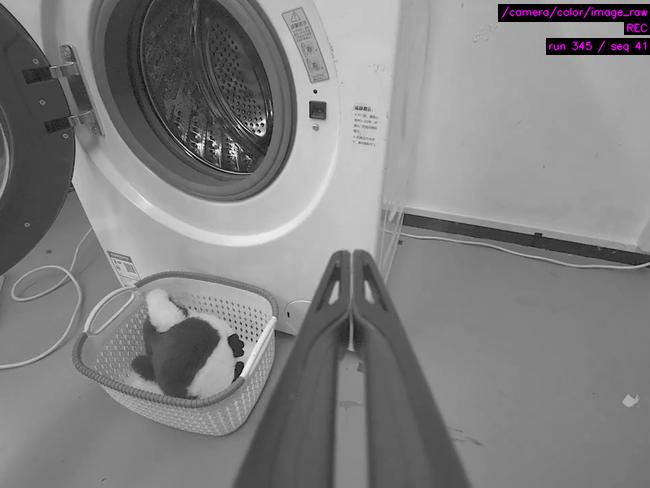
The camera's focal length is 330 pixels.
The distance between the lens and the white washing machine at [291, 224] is 0.527 meters.
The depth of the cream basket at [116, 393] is 0.498 meters.
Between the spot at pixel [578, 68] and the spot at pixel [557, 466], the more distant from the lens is the spot at pixel [578, 68].
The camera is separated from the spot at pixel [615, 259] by 0.873 meters.
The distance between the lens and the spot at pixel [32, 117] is 0.487 meters.
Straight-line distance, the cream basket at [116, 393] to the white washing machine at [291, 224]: 0.361 meters.
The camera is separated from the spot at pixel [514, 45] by 0.705 meters.
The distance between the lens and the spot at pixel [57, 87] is 0.506 meters.
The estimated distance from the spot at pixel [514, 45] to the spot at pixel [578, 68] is 0.151 meters.
